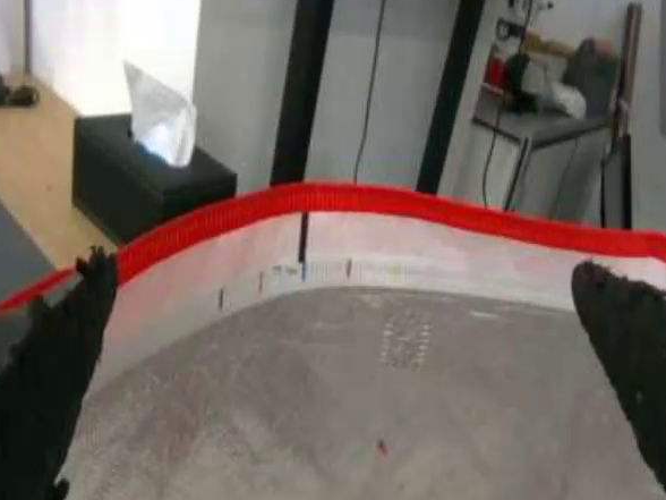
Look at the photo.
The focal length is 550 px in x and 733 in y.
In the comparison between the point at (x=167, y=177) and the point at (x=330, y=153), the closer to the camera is the point at (x=167, y=177).
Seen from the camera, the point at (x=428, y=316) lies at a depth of 19.9 cm.
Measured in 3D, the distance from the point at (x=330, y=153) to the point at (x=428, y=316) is 85.5 cm.
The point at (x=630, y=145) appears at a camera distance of 233.6 cm.
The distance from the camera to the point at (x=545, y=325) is 19.8 cm.
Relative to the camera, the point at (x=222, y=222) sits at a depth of 17.6 cm.
